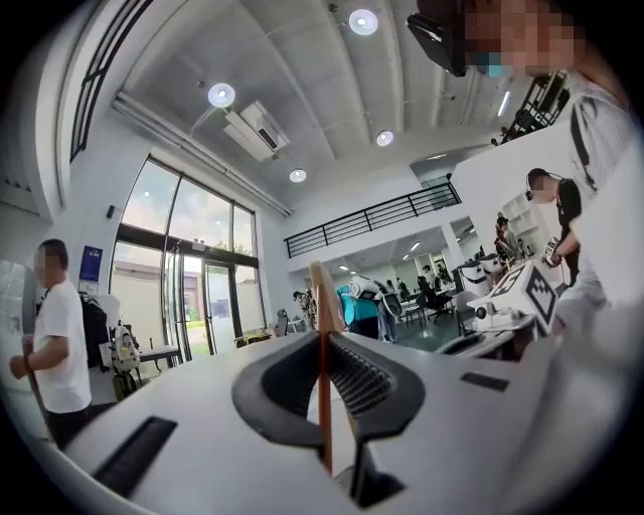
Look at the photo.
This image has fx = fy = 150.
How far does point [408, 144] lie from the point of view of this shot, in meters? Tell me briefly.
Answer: Point [408, 144] is at a depth of 4.58 metres.
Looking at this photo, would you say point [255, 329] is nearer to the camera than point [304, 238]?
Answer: Yes.
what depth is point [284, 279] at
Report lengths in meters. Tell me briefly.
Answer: Point [284, 279] sits 5.04 metres from the camera.
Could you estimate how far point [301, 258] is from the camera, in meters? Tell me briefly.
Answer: The estimated depth of point [301, 258] from the camera is 5.31 metres.
